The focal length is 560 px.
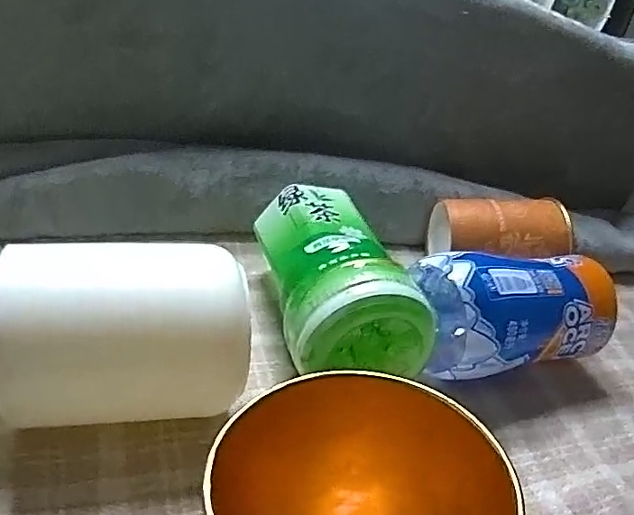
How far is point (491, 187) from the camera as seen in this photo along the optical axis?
0.439 m

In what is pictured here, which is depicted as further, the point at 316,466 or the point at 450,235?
the point at 450,235

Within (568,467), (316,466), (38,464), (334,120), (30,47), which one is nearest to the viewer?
(316,466)

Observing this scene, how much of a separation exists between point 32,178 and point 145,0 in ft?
0.407

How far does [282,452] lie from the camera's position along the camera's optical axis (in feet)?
0.467

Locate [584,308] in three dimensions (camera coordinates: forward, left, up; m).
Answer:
(0.279, -0.146, -0.022)

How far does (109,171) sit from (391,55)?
19.5 cm

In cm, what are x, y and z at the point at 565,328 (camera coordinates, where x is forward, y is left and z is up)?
(27.3, -13.2, -3.3)

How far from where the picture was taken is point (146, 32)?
311mm

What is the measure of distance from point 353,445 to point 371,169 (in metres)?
0.250

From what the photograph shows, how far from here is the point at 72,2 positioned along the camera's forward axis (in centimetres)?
28.5

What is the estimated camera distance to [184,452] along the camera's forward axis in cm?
21.0

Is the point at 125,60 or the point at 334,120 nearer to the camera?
the point at 125,60

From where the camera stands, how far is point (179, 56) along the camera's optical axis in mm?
325

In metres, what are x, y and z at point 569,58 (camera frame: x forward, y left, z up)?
(0.385, -0.189, 0.166)

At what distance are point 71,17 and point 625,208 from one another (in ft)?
1.633

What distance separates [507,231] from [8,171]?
0.310 metres

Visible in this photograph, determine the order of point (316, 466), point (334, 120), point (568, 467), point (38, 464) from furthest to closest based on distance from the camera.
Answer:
point (334, 120) > point (568, 467) > point (38, 464) > point (316, 466)

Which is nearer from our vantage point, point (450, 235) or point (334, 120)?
point (450, 235)

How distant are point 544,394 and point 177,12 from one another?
1.022 feet

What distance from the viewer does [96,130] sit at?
335mm

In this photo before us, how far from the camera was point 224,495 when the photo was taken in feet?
0.389

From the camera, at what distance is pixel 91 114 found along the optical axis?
0.328 meters
